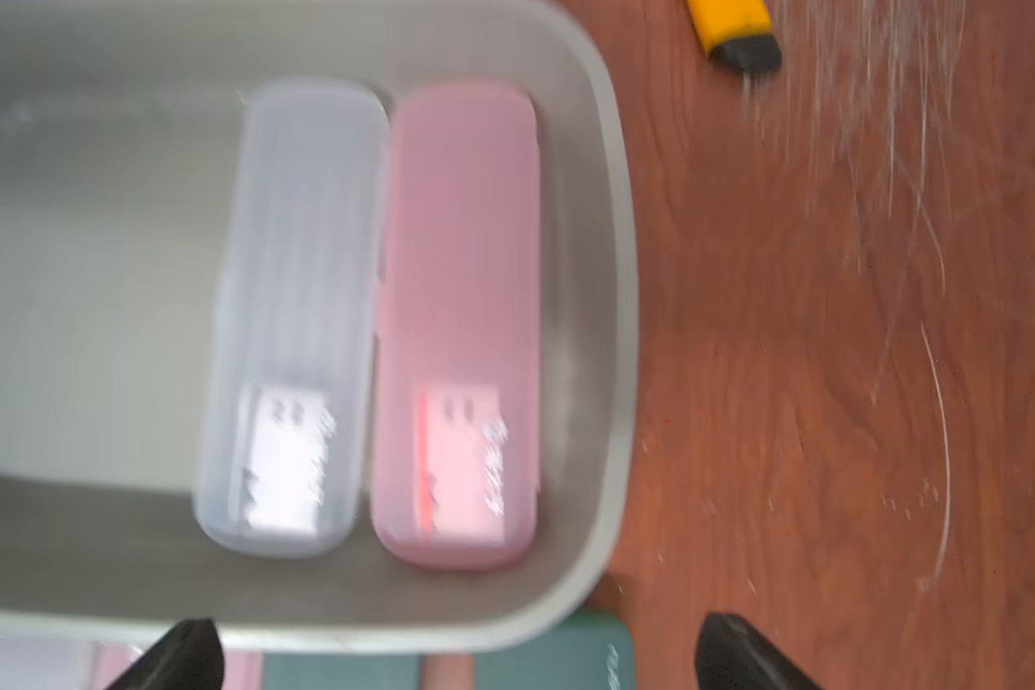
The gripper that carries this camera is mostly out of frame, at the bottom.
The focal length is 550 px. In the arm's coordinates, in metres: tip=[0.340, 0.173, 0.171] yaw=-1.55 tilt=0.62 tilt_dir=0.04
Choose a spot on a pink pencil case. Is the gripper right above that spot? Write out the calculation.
Pink pencil case: at (452, 489)
Where the gripper would land: (473, 529)
Offset right in the picture ≈ -0.009 m
Offset up in the picture ≈ 0.015 m
Picture right, in the arm's axes = (cos(yaw), sin(yaw)) = (cos(-1.55), sin(-1.55)) = (0.021, -1.000)
Picture up, in the arm's axes = (-sin(yaw), cos(yaw)) = (1.000, 0.021)
Move = offset right × picture right + offset up × picture up = -0.009 × (0.021, -1.000) + 0.015 × (1.000, 0.021) = (0.015, 0.009) m
Target = tip + move = (0.340, 0.173) + (0.015, 0.009) = (0.355, 0.182) m
Length of the move = √(0.015² + 0.009²) = 0.017 m
Lined up (within 0.02 m)? 0.017 < 0.02, so yes
